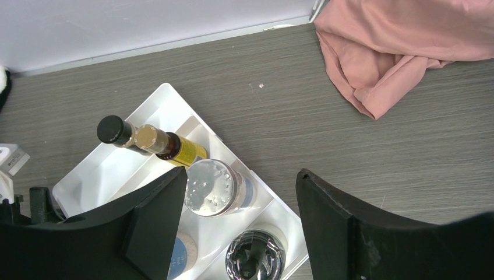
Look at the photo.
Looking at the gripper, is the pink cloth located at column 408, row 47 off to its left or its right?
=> Hmm, right.
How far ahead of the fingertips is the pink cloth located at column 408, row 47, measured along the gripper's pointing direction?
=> The pink cloth located at column 408, row 47: 23.4 centimeters.
